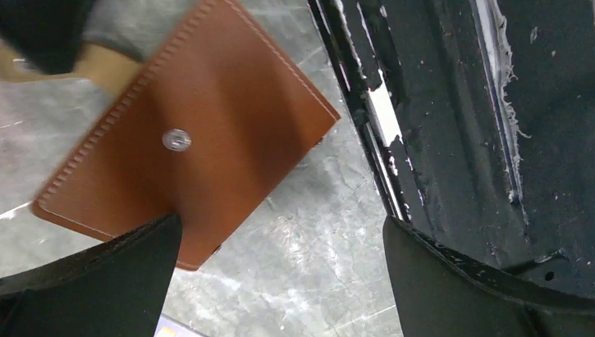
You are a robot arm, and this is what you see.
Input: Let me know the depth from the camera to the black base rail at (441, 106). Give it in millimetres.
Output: 181 mm.
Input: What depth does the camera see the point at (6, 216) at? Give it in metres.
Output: 0.166 m.
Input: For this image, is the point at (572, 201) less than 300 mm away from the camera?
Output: Yes.
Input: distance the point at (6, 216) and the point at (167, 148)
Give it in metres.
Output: 0.102 m.
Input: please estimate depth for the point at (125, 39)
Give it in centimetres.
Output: 15.5 cm.
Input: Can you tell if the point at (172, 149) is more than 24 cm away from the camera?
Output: No.
